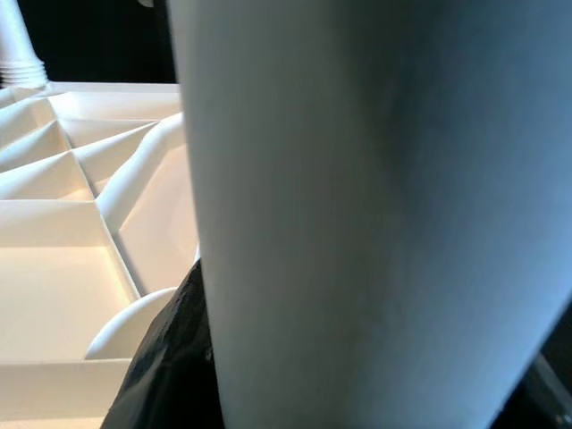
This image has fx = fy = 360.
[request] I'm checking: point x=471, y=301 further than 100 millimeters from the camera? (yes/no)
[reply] no
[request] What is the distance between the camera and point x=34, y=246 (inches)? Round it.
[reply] about 8 inches
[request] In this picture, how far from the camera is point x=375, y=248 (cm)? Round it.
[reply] about 5 centimeters
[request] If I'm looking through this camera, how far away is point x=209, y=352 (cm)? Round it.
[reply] about 6 centimeters
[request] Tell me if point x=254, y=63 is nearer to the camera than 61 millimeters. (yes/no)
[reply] yes
